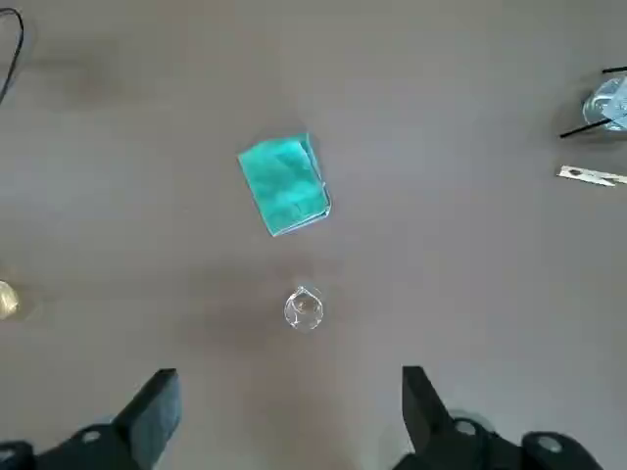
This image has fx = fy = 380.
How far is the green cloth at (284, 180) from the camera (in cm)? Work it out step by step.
Actual size ≈ 14.6 cm
Edge pixels: (270, 140), (301, 225)
Apparent size = √((301 - 270)² + (225 - 140)²) = 90 px
Distance = focal length × actual size / apparent size = 380 × 14.6 / 90 = 61.6 cm
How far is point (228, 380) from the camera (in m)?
0.670
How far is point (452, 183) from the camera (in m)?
0.620
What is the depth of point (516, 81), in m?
0.599
